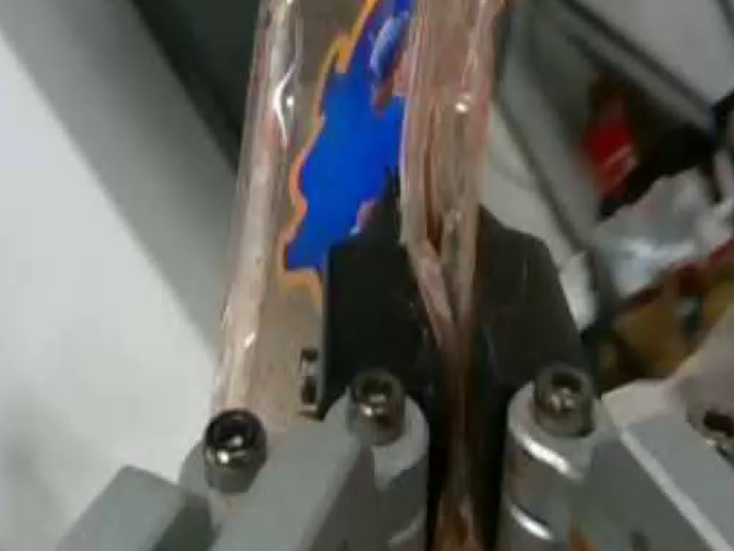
Prompt: camera to point (542, 475) distance pls
A: 28 millimetres
B: 90 millimetres
C: 50 millimetres
D: 15 millimetres
Response: B

Prompt: I want to know how far point (370, 8) is from the camera.
A: 142 millimetres
B: 75 millimetres
C: 506 millimetres
D: 268 millimetres
Response: A

Prompt: Tell me how far it is between point (542, 475) and point (596, 31).
A: 1431 millimetres
B: 2725 millimetres
Response: B

